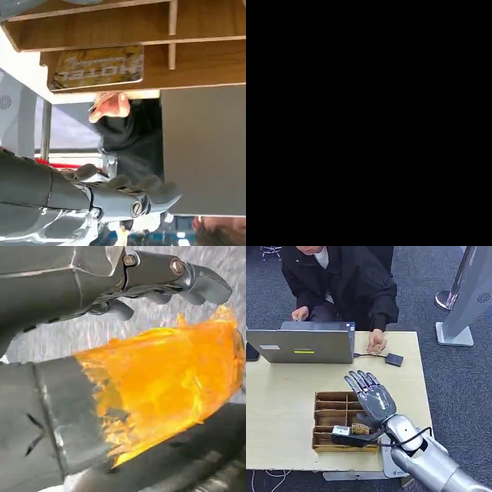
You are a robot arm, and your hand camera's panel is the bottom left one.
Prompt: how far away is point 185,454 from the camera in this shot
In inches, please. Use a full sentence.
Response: The depth of point 185,454 is 4.0 in.

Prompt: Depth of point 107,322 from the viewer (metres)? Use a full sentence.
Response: Relative to the camera, point 107,322 sits at a depth of 0.797 m.

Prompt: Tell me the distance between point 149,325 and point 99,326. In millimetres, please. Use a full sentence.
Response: Taking depth into account, point 149,325 and point 99,326 are 190 mm apart.

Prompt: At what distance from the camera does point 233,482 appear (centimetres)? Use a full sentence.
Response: The distance between the lens and point 233,482 is 8.7 cm.

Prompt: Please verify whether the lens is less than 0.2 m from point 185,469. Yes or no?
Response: yes

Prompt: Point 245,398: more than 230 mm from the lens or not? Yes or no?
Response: yes

